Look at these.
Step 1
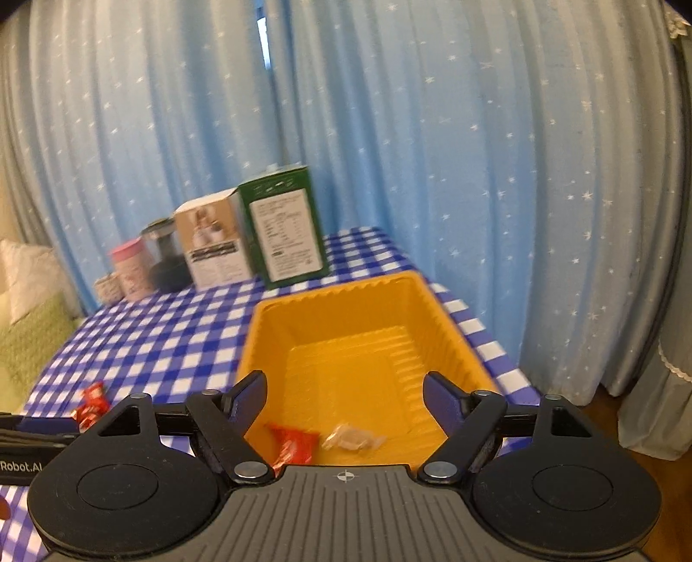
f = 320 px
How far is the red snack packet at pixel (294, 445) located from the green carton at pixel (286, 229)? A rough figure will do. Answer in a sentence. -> The Euclidean distance from the red snack packet at pixel (294, 445) to the green carton at pixel (286, 229) measures 15 inches.
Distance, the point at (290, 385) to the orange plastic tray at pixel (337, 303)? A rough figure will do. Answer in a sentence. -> The vector from the point at (290, 385) to the orange plastic tray at pixel (337, 303) has a length of 5 inches.
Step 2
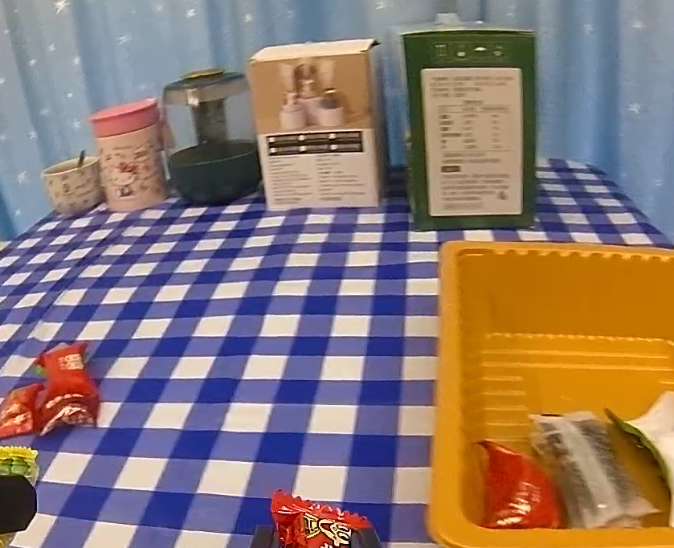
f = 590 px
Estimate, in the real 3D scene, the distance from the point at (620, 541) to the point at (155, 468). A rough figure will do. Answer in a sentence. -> The estimated distance from the point at (155, 468) to the point at (620, 541) is 10 inches.
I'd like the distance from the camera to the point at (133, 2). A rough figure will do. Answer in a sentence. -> The estimated depth of the point at (133, 2) from the camera is 38 inches.
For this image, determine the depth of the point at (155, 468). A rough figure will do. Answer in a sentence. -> The range from the camera to the point at (155, 468) is 13 inches.
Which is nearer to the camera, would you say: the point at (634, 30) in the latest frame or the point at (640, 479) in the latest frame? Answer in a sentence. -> Looking at the point at (634, 30) in the latest frame and the point at (640, 479) in the latest frame, what sits nearer the lens is the point at (640, 479) in the latest frame.
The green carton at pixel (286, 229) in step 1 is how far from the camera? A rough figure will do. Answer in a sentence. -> Seen from the camera, the green carton at pixel (286, 229) in step 1 lies at a depth of 21 inches.
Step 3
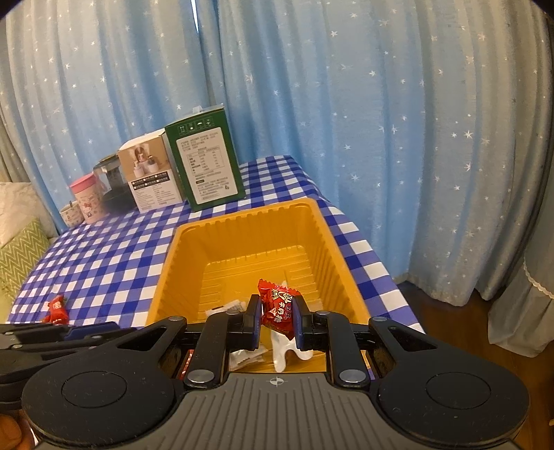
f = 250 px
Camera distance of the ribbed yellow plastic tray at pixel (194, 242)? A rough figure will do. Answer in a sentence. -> The depth at the ribbed yellow plastic tray at pixel (194, 242) is 15 inches.
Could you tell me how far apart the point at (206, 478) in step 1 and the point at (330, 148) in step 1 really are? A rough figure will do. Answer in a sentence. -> The segment joining the point at (206, 478) in step 1 and the point at (330, 148) in step 1 has a length of 31 inches.
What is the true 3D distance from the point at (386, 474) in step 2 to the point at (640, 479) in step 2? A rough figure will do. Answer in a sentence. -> The distance separating the point at (386, 474) in step 2 and the point at (640, 479) in step 2 is roughly 6 inches.
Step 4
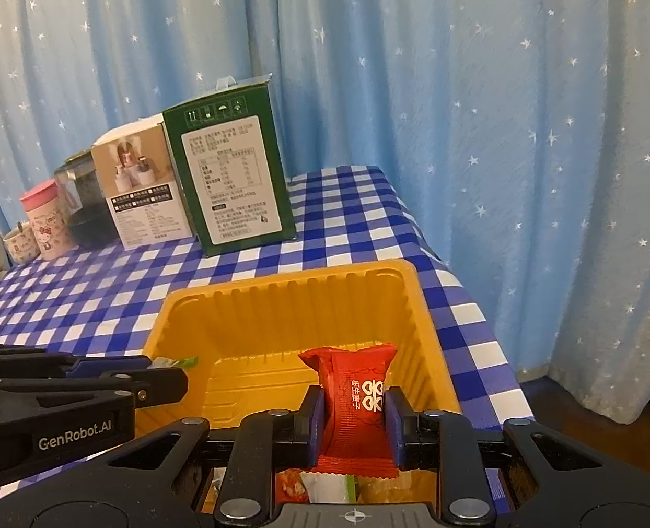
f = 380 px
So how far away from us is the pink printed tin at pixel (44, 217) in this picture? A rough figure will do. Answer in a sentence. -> The pink printed tin at pixel (44, 217) appears at a camera distance of 23 inches.
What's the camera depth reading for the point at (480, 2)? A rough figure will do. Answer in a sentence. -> The distance between the lens and the point at (480, 2) is 21 inches.
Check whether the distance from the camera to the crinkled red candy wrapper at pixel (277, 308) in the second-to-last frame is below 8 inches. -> Yes
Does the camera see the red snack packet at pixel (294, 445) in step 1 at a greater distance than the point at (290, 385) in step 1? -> No
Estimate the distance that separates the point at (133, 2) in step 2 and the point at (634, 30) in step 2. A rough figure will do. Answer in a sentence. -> The direct distance between the point at (133, 2) in step 2 and the point at (634, 30) in step 2 works out to 32 inches.
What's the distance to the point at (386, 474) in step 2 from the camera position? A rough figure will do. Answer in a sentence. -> The depth of the point at (386, 474) in step 2 is 13 inches.
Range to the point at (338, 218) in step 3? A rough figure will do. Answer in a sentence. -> The distance between the camera and the point at (338, 218) in step 3 comes out to 17 inches.
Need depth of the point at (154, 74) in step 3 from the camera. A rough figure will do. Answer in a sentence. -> The z-distance from the camera to the point at (154, 74) in step 3 is 28 inches.
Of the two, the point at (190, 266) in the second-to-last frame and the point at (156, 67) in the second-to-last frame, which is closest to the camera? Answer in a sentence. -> Looking at the point at (190, 266) in the second-to-last frame and the point at (156, 67) in the second-to-last frame, the camera sits closer to the point at (190, 266) in the second-to-last frame.
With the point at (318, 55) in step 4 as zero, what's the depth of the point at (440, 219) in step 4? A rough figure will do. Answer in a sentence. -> The point at (440, 219) in step 4 sits deeper in the scene than the point at (318, 55) in step 4, by 7 inches.
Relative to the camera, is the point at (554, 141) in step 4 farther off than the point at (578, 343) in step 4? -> No
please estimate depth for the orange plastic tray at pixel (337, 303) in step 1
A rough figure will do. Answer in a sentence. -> The camera sees the orange plastic tray at pixel (337, 303) in step 1 at a depth of 16 inches.
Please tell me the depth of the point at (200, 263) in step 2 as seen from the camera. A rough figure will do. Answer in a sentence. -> The z-distance from the camera to the point at (200, 263) in step 2 is 23 inches.
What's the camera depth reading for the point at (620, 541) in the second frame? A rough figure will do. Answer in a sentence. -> The depth of the point at (620, 541) in the second frame is 8 inches.
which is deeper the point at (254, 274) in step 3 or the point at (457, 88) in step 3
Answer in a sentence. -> Looking at the point at (254, 274) in step 3 and the point at (457, 88) in step 3, the one further back is the point at (457, 88) in step 3.
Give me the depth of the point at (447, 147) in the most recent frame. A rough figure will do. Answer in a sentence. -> The estimated depth of the point at (447, 147) in the most recent frame from the camera is 28 inches.
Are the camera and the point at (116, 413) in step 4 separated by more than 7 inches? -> No
